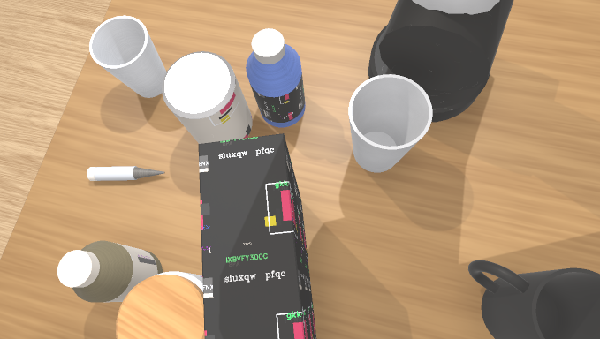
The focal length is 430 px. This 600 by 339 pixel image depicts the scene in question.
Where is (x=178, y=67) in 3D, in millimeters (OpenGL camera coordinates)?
(-120, 101, -415)

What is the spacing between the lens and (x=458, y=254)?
45.7 centimetres

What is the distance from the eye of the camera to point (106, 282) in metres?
0.37

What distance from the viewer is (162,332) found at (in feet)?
1.06

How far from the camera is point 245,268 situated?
0.26m

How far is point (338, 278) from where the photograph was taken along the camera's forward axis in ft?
1.50

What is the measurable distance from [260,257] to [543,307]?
32.6cm

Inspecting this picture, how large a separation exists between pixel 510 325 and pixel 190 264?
1.032 feet

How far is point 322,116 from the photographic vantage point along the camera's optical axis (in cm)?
50.9

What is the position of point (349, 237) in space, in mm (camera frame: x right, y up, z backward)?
(53, -73, -468)

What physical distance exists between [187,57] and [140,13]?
21.2 centimetres

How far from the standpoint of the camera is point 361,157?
0.45 metres

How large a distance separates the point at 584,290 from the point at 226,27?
0.48 metres

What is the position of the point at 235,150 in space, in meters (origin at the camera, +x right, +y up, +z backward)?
(-0.042, 0.013, -0.278)

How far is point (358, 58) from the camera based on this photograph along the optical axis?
528 millimetres

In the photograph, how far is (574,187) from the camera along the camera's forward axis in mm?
470

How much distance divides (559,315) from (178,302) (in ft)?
1.18
